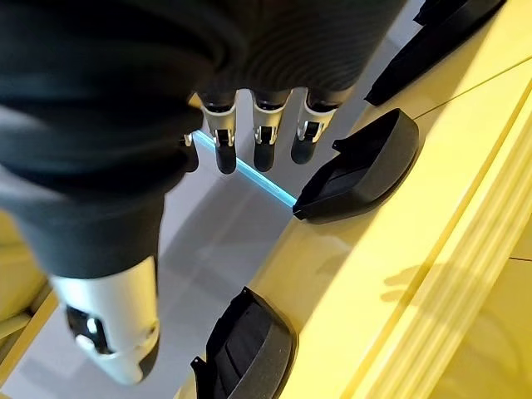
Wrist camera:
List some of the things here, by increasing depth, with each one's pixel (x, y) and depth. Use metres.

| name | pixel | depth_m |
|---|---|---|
| black plastic part | [264, 152] | 0.174 |
| black plastic part | [225, 154] | 0.176 |
| black plastic part | [206, 368] | 0.373 |
| black plastic part | [437, 39] | 0.399 |
| black plastic part | [333, 174] | 0.476 |

